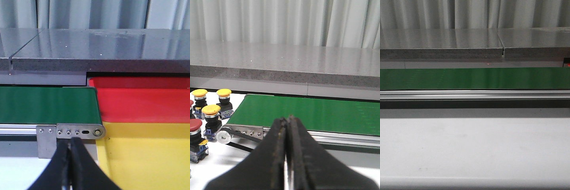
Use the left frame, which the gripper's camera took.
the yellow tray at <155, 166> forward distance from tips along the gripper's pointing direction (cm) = 18.9
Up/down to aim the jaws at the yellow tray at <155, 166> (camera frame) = down
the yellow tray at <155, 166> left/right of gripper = right
